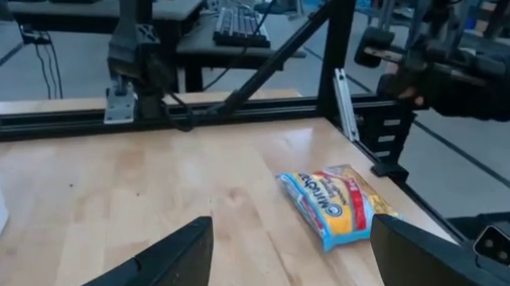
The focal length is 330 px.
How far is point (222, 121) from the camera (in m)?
0.640
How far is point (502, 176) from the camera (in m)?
2.073
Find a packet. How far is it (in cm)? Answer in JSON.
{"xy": [339, 201], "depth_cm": 40.0}
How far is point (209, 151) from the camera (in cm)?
55.7
